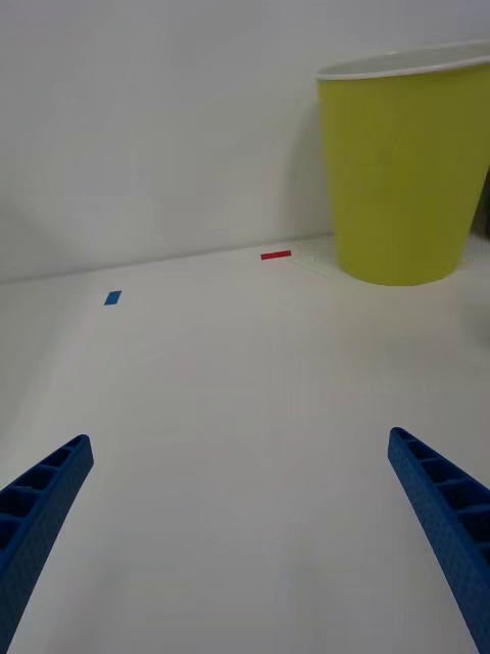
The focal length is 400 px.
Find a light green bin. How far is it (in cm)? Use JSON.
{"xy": [404, 168], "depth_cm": 39.6}
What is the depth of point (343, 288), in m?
0.502
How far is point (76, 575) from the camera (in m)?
0.248
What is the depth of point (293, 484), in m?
0.282
